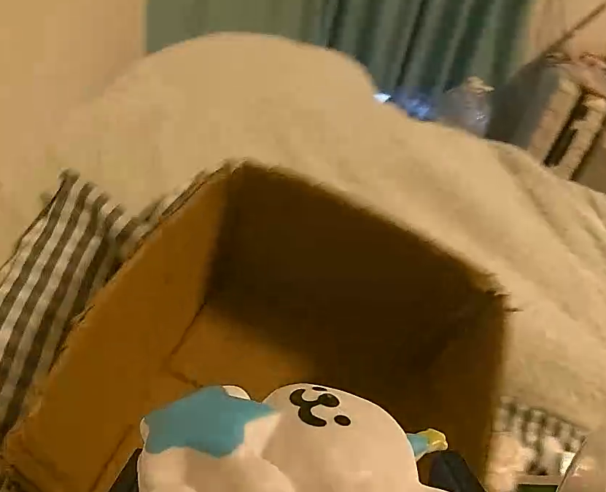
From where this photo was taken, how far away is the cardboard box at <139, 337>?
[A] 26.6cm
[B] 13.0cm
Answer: A
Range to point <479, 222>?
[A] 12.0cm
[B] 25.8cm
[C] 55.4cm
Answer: C
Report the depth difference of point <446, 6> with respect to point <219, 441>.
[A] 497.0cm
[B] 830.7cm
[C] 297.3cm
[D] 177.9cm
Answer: D
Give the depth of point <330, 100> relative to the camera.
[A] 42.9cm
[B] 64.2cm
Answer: B
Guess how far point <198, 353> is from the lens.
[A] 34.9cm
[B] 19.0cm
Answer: A
